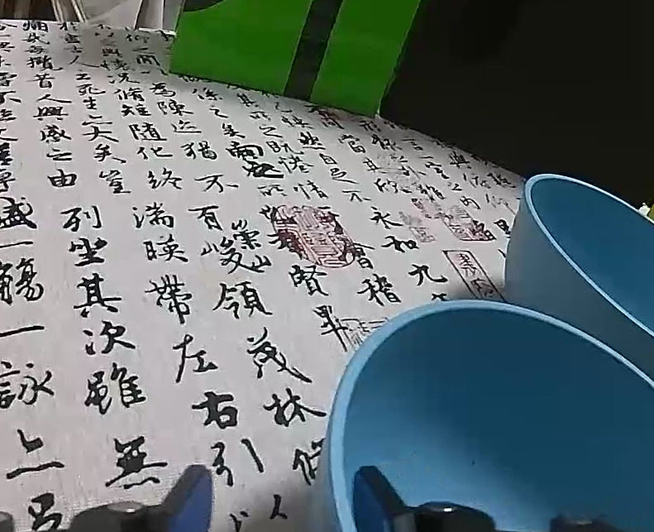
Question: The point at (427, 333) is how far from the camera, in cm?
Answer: ~18.5cm.

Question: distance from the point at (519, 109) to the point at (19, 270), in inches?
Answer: ~16.7in.

